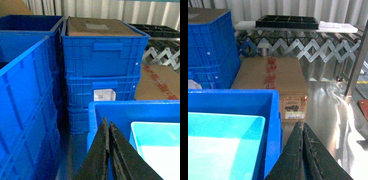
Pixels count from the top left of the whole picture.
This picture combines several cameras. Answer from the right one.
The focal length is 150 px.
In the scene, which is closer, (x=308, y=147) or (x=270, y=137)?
(x=308, y=147)

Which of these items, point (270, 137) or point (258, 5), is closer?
point (270, 137)

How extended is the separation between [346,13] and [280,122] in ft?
4.89

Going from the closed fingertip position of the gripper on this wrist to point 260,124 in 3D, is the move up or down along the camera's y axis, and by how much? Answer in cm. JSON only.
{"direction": "down", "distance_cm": 7.8}

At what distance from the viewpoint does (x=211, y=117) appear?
17.72 inches

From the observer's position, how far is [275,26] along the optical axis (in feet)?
3.64

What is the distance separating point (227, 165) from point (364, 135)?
2.104 ft

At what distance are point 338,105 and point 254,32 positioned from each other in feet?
2.63

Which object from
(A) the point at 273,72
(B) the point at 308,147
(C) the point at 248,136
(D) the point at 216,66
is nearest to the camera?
(B) the point at 308,147

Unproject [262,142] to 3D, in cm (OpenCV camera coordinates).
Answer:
(-4.0, 13.3, 37.9)

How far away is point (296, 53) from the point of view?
1082 millimetres

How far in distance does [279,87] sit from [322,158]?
2.287 ft

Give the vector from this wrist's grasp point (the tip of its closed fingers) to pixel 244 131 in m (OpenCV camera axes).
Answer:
(-0.117, 0.101, 0.363)

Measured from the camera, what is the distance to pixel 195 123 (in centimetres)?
47.0

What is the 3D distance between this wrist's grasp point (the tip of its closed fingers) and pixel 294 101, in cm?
65.8

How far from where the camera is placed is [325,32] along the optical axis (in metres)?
1.11

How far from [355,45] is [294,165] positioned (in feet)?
3.74

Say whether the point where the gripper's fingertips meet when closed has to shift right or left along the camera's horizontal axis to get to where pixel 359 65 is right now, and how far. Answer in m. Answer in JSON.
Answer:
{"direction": "right", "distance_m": 0.457}

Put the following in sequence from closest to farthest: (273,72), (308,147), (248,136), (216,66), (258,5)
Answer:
(308,147), (248,136), (216,66), (273,72), (258,5)

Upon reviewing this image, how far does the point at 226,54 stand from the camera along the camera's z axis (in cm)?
72.4

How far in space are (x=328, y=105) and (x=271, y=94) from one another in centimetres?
58.1

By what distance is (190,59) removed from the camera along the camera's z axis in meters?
0.61

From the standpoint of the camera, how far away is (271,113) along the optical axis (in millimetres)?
362

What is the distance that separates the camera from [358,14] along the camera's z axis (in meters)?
1.44

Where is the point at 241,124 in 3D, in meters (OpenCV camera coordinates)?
(-0.109, 0.105, 0.451)

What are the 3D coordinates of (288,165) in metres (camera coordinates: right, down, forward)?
(0.004, 0.032, 0.064)

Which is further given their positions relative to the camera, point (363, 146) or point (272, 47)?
point (272, 47)
